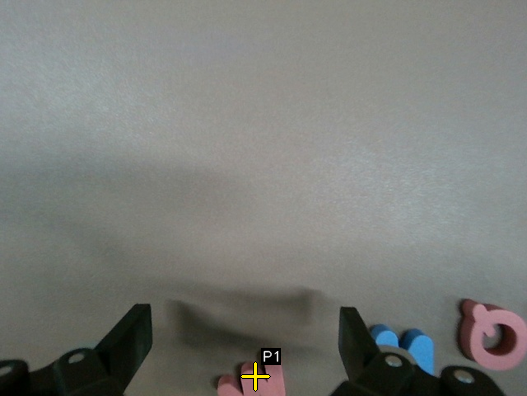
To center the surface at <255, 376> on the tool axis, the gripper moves 0.5 cm right and 2.6 cm down.
